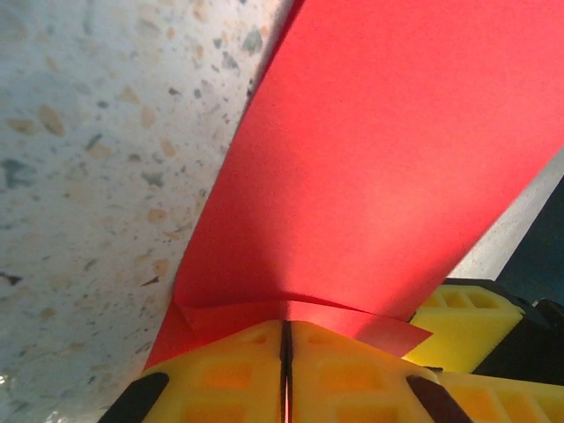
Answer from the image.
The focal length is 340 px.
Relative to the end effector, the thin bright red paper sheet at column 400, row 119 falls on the right.
